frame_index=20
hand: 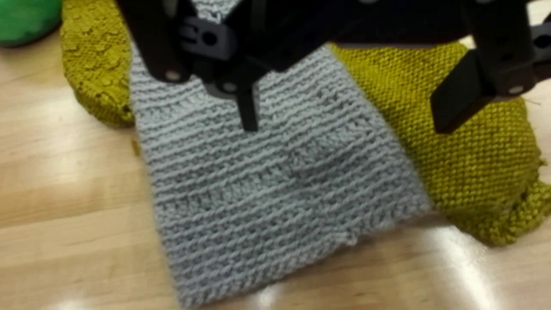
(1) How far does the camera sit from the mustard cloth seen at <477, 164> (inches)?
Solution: 6.5
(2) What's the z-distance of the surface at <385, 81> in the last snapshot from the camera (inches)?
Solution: 7.6
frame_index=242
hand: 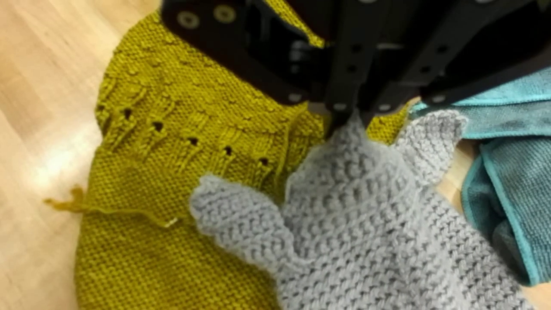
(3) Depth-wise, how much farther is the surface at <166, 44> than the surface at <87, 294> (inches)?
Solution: 1.7
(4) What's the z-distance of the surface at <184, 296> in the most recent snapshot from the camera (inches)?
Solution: 5.8
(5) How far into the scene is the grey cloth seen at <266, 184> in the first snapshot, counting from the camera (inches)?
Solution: 7.0
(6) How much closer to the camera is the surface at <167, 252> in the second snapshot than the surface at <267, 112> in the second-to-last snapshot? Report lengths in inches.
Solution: 1.4
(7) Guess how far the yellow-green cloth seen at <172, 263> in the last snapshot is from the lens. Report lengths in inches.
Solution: 6.0
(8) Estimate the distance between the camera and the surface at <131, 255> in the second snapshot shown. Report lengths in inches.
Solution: 6.0
